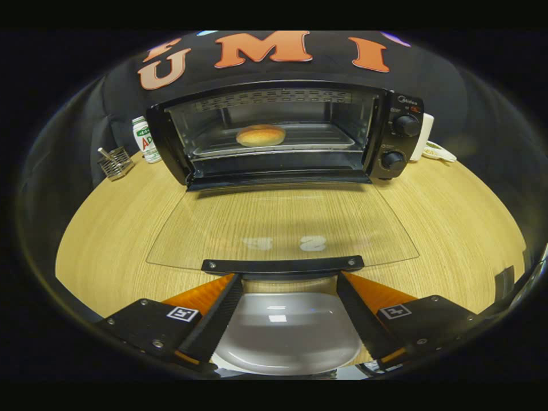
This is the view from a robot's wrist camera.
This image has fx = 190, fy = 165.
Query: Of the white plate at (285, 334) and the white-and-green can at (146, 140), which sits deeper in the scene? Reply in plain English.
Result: In terms of distance to the camera, between the white plate at (285, 334) and the white-and-green can at (146, 140) the larger belongs to the white-and-green can.
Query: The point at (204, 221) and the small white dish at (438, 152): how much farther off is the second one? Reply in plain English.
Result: The extra depth of the small white dish at (438, 152) over the point at (204, 221) is 5.1 inches.
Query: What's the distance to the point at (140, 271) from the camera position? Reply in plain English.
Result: The point at (140, 271) has a depth from the camera of 7.2 inches.
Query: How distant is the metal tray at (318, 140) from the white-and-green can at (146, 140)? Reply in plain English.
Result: The estimated distance from the metal tray at (318, 140) to the white-and-green can at (146, 140) is 19.7 inches.
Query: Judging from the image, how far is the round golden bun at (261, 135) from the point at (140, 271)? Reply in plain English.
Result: Taking depth into account, the round golden bun at (261, 135) and the point at (140, 271) are 10.6 inches apart.
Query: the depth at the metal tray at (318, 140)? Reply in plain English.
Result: The depth at the metal tray at (318, 140) is 10.4 inches.
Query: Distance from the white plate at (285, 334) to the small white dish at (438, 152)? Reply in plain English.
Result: Straight-line distance, the small white dish at (438, 152) to the white plate at (285, 334): 25.0 inches.
